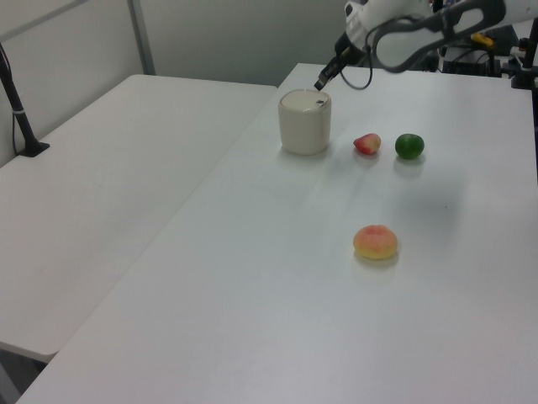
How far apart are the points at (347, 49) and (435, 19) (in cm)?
25.3
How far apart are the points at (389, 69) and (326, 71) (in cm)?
19.7
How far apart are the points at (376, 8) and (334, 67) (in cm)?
17.5
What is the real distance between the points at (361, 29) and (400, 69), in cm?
15.4
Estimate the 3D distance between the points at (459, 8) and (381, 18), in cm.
19.4
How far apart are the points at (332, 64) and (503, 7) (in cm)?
40.7
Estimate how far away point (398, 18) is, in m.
1.09
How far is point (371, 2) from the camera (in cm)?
109.2
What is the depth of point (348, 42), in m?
1.17
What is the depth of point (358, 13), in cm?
113.3
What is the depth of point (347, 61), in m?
1.20
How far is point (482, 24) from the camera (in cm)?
93.1
